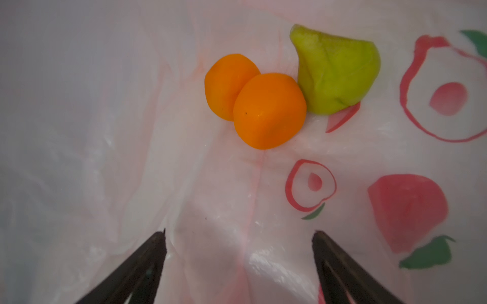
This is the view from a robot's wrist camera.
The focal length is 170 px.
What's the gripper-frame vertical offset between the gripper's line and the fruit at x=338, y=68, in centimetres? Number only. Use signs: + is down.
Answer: -7.8
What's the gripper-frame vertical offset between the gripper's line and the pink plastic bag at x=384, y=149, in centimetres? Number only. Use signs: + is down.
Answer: -1.7
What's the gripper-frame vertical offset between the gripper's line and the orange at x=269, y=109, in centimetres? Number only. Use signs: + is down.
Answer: -4.6
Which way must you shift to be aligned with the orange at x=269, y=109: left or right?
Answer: right
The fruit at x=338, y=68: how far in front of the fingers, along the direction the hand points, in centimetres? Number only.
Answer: 9.8
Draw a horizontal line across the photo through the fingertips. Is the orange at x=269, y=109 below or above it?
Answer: above
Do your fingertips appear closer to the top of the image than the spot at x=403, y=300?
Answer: yes
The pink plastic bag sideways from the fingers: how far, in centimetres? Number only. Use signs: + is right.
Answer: 13.2
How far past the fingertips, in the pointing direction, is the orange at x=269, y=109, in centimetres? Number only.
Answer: 9.2
